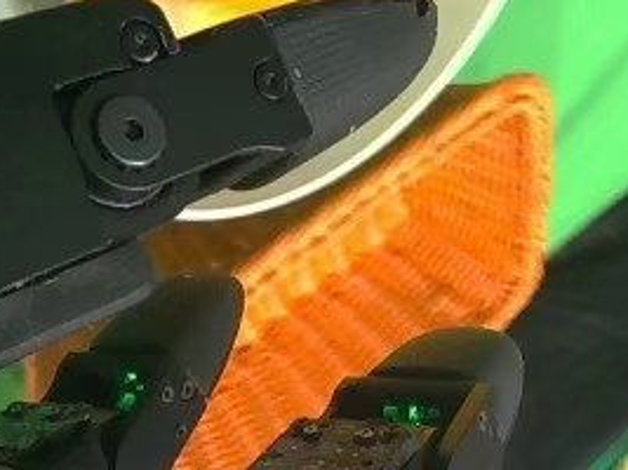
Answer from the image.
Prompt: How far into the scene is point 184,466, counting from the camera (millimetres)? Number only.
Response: 490

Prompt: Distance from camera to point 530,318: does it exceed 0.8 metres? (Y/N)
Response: Y

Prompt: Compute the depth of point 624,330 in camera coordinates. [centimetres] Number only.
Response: 98.9

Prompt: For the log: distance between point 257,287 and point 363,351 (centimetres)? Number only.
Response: 17.9

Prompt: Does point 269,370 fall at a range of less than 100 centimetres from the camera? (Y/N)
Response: Y

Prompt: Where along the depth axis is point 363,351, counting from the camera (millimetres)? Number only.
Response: 528

